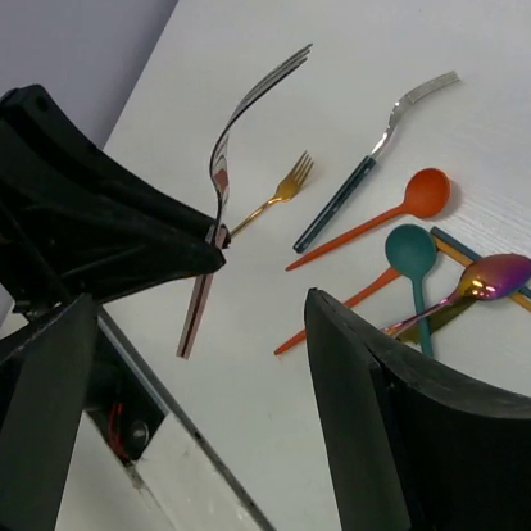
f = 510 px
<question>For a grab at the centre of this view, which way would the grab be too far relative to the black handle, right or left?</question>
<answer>left</answer>
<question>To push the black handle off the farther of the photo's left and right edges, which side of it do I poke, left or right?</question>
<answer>right</answer>
